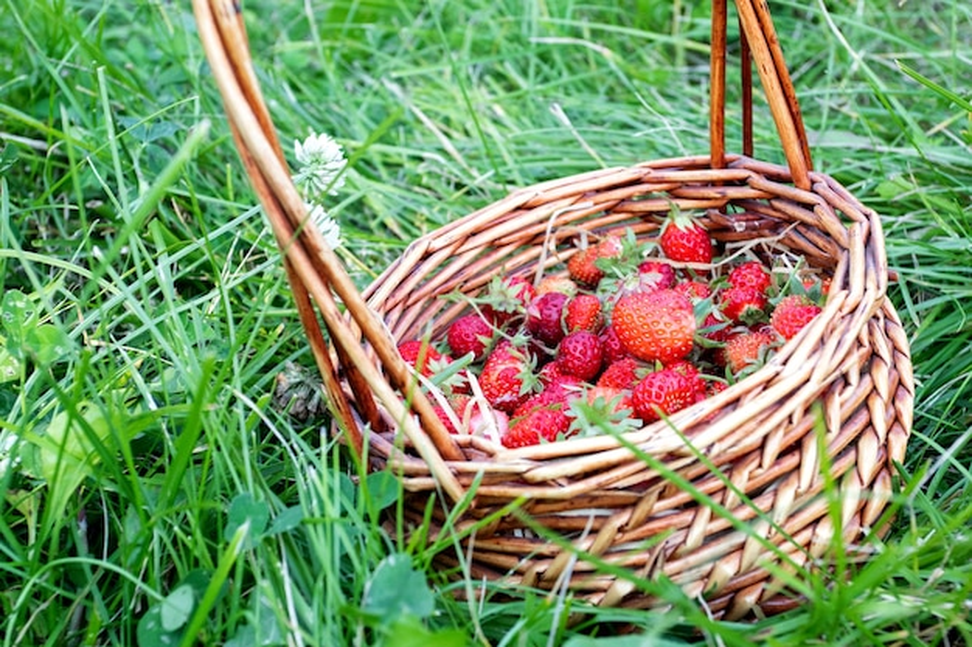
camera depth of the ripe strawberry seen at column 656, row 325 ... 56.6 cm
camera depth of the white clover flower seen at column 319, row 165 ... 58.8 cm
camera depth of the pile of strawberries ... 59.5 cm
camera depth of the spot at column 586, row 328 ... 61.2 cm
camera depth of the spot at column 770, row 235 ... 61.3 cm
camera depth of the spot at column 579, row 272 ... 64.0 cm
